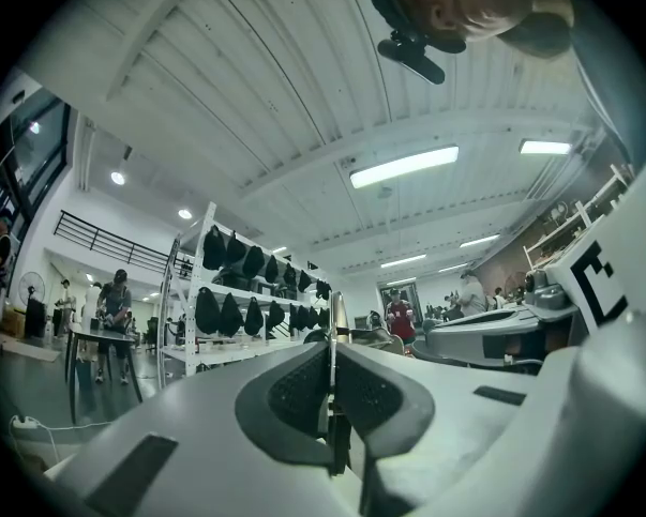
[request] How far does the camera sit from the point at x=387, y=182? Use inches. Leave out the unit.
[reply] 84.1
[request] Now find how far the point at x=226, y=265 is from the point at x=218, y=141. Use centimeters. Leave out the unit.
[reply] 140.3
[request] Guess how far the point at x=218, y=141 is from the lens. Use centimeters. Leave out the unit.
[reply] 134.2
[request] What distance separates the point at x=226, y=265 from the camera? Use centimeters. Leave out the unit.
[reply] 101.7
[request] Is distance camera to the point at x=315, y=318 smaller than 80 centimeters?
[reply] no
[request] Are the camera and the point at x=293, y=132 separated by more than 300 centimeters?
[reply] no
